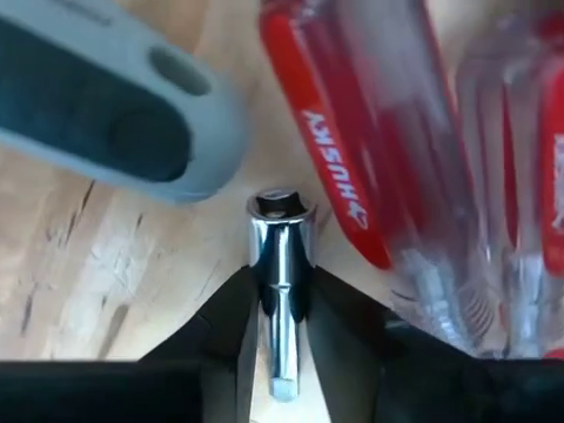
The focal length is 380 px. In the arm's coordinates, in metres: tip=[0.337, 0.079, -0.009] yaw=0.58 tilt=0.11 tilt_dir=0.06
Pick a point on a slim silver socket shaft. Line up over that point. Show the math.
Slim silver socket shaft: pixel (281, 276)
Spot straight below the gripper: (279, 276)
Error right in the picture ≈ -0.003 m
Error up in the picture ≈ 0.009 m
Picture right, in the arm's axes = (cos(yaw), sin(yaw)) = (cos(0.58), sin(0.58)) = (0.836, 0.548)
Picture up, in the arm's axes = (-sin(yaw), cos(yaw)) = (-0.548, 0.836)
Move = error right * picture right + error up * picture up = -0.003 * (0.836, 0.548) + 0.009 * (-0.548, 0.836) = (-0.007, 0.006) m
New position = tip + move = (0.337, 0.079) + (-0.007, 0.006) = (0.330, 0.085) m
Distance to move = sqrt((-0.007)^2 + 0.006^2) = 0.009 m
Already lined up (within 0.02 m)? 0.009 < 0.02, so yes
